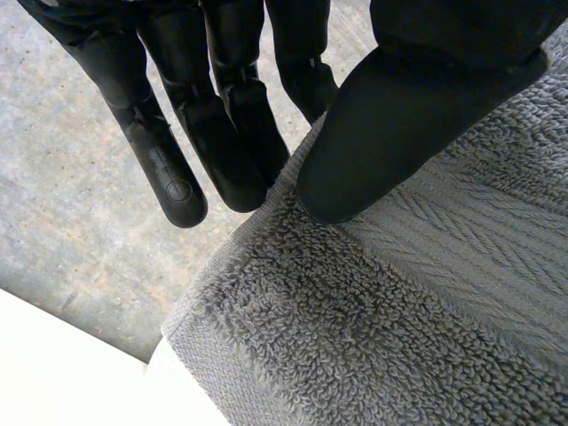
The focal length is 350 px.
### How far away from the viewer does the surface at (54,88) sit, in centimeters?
Approximately 42.3 centimeters.

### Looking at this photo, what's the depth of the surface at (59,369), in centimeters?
Approximately 39.4 centimeters.

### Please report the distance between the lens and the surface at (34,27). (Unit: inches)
Approximately 15.9 inches.

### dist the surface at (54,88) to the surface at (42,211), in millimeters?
Approximately 157 millimeters.

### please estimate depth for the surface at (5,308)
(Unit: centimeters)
Approximately 41.8 centimeters.

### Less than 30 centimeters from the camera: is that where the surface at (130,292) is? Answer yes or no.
No.

